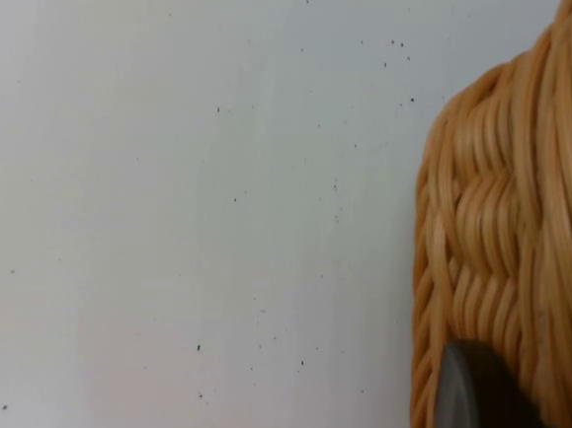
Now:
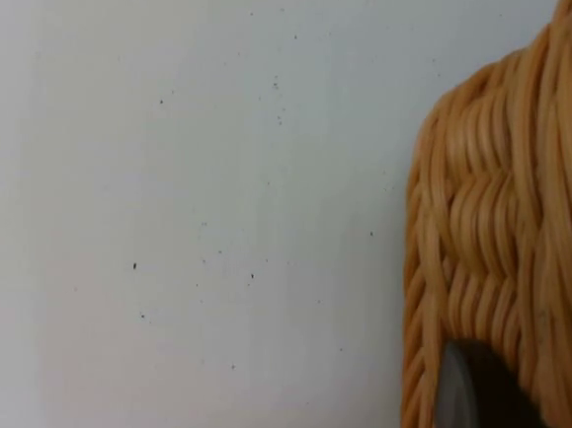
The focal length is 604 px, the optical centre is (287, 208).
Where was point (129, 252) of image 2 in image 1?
[196, 336]
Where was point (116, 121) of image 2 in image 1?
[195, 215]
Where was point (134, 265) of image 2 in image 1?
[199, 348]
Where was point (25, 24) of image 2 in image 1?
[128, 129]
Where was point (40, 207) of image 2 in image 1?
[123, 290]
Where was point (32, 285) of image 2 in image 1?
[108, 362]
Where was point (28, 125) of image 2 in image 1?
[121, 217]
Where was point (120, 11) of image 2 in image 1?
[207, 120]
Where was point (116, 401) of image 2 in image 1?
out of view
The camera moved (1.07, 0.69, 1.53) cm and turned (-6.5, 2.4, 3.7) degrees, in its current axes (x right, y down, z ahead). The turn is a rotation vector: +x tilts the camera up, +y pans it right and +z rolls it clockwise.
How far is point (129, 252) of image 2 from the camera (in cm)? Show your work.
Same point in image 1: (196, 336)
Lens distortion: small
Corrected for the turn = (196, 336) rotated by (6.5, -2.4, -3.7) degrees = (178, 273)
Disparity in x = 178 - 129 = 49 px
Pixels from centre = 178 - 287 = -109 px
Depth = (focal length · move right - pixels from centre · move ahead) / disparity = (604 · 1.07 - (-109) · 1.53) / 49 = (646.28 - (-166.77)) / 49 = 813.05 / 49 = 16.6 cm
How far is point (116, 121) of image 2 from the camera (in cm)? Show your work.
Same point in image 1: (195, 215)
Lens distortion: small
Corrected for the turn = (195, 215) rotated by (6.5, -2.4, -3.7) degrees = (167, 153)
Disparity in x = 167 - 116 = 51 px
Pixels from centre = 167 - 287 = -120 px
Depth = (focal length · move right - pixels from centre · move ahead) / disparity = (604 · 1.07 - (-120) · 1.53) / 51 = (646.28 - (-183.6)) / 51 = 829.88 / 51 = 16.3 cm
